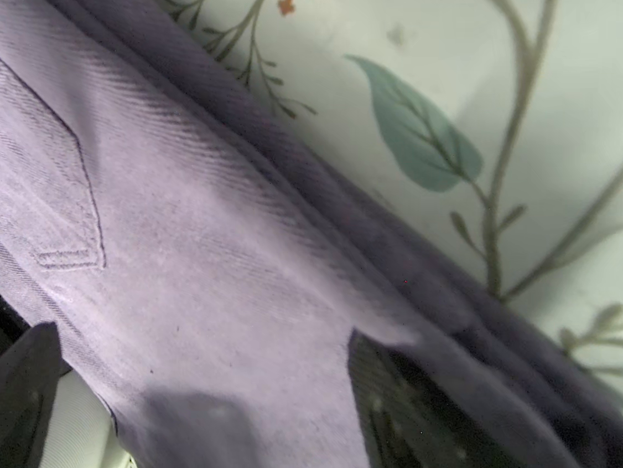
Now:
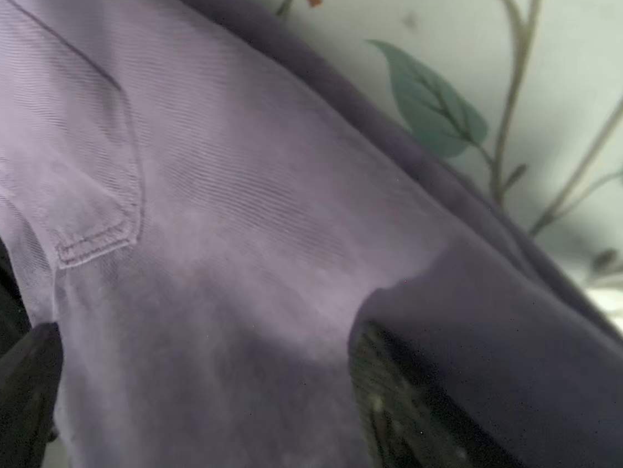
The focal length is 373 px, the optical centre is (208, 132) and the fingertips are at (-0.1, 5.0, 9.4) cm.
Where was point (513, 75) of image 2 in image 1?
[515, 105]
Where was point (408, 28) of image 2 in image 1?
[394, 44]
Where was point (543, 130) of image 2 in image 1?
[546, 170]
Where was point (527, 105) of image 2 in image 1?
[529, 140]
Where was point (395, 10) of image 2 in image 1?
[380, 22]
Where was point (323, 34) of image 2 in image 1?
[296, 46]
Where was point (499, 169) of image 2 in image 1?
[495, 207]
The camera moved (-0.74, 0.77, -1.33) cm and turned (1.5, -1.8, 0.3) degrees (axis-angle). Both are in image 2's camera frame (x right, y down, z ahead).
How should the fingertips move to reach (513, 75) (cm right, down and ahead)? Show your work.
In image 1: (515, 105)
Lens distortion: small, but non-square pixels can throw off triangulation
Depth ≈ 7.5 cm
Right of the camera = (x - centre x) × depth / focal length = (513 - 208) × 7.5 / 373 = 6.1 cm
Down from the camera = (y - centre y) × depth / focal length = (75 - 132) × 7.5 / 373 = -1.1 cm
From the fingertips = (right, down, depth) - fingertips = (6.1, -1.1, 7.5) - (-0.1, 5.0, 9.4) = (6.2, -6.1, -1.9) cm
Is that point where the fingertips would close? no
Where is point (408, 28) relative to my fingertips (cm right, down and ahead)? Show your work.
In image 1: (394, 44)
Lens distortion: small, but non-square pixels can throw off triangulation
Depth ≈ 8.2 cm
Right of the camera ≈ 4.4 cm
Down from the camera ≈ -2.1 cm
From the fingertips = (right, down, depth) - fingertips = (4.4, -2.1, 8.2) - (-0.1, 5.0, 9.4) = (4.5, -7.1, -1.2) cm
Is that point where the fingertips would close? no
